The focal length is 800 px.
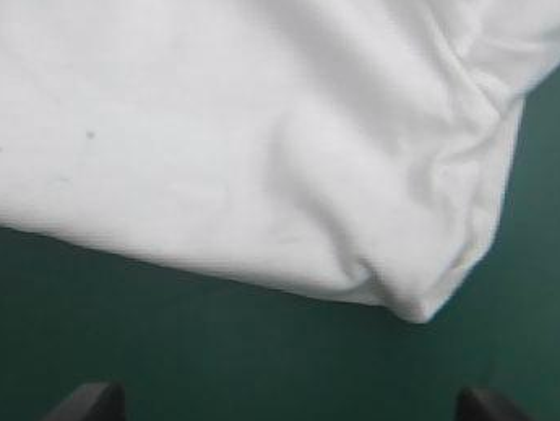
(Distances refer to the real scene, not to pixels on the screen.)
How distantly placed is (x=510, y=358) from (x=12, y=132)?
160 millimetres

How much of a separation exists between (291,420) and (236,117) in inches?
3.64

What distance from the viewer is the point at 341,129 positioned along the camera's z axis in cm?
23.0

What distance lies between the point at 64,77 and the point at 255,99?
5.7cm

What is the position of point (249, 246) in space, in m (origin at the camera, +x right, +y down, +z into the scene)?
(-0.009, 0.010, 0.229)

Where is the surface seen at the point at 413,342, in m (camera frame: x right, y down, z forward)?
(0.039, 0.039, 0.236)

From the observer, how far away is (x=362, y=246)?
21.7cm

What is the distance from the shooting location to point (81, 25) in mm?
238

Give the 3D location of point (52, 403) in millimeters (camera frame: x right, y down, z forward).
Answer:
(-71, 60, 250)

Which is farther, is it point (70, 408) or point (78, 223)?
point (78, 223)

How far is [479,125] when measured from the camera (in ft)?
0.714

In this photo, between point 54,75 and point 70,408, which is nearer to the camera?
point 70,408

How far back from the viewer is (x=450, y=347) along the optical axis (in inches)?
9.24

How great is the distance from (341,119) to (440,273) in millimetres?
52

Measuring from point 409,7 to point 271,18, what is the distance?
39 mm

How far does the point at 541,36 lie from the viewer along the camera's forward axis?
0.713ft

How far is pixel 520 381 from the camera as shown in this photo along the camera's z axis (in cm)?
23.3

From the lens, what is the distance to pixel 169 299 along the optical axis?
0.244 meters

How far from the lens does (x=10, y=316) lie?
0.819 feet

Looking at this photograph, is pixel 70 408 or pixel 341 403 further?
pixel 341 403
